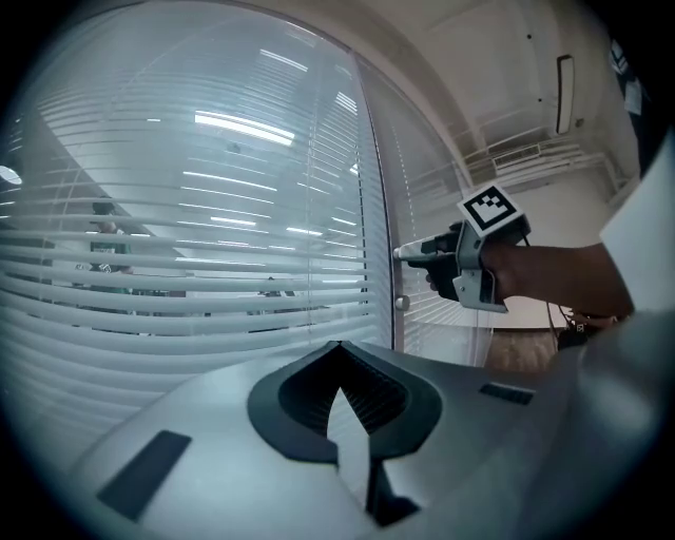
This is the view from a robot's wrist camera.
**Question:** From this vantage point, how far off is pixel (201, 235)? Reply in plain English.
**Answer:** Close to 13.4 cm.

**Question:** From this vantage point, how far off is pixel (366, 182)? Reply in plain English.
**Answer:** Close to 29.1 cm.

**Question:** From this vantage point, how far off is pixel (431, 178)? Reply in plain English.
**Answer:** Close to 55.8 cm.

**Question:** From this vantage point, how far off is pixel (426, 340)? Reply in plain English.
**Answer:** Close to 36.4 cm.

